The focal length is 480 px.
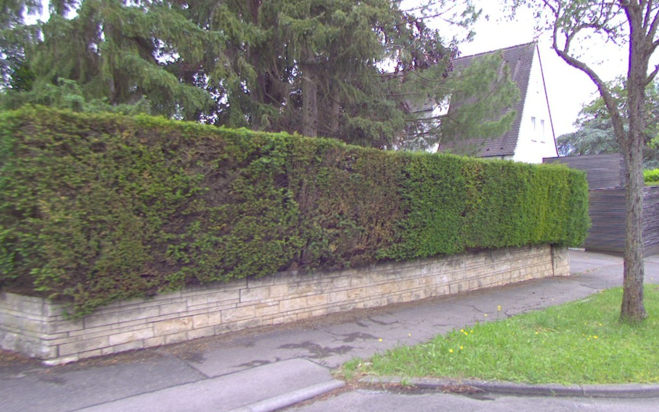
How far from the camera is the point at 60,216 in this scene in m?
4.17

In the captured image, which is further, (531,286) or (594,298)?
(531,286)

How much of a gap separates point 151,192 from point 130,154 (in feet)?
1.32

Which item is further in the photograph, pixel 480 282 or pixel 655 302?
pixel 480 282

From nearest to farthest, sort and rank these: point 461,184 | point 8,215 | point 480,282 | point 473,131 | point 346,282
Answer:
point 8,215
point 346,282
point 461,184
point 480,282
point 473,131

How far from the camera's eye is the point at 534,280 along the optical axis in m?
10.3

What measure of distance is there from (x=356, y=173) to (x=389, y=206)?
82cm

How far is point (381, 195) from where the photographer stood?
6.88 metres

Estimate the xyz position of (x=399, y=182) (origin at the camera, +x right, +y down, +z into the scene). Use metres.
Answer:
(1.04, -0.34, 7.10)

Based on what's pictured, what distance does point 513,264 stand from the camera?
33.1ft

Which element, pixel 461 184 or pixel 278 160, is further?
pixel 461 184

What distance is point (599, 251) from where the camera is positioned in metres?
16.3

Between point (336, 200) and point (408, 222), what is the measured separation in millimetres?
1471

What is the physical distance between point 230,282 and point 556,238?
8.20 metres

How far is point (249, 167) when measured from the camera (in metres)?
5.45

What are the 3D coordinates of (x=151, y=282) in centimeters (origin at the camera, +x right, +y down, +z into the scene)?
(-179, 75, 478)

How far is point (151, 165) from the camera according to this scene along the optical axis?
4695 millimetres

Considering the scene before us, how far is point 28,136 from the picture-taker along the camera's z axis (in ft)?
13.7

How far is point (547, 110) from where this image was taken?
1147 inches

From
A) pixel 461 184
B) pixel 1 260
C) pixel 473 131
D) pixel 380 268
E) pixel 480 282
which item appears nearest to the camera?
pixel 1 260

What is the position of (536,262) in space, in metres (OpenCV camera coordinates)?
(4.70, 1.23, 10.84)

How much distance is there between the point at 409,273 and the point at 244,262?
10.7 ft

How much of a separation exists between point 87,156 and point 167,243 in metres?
1.16
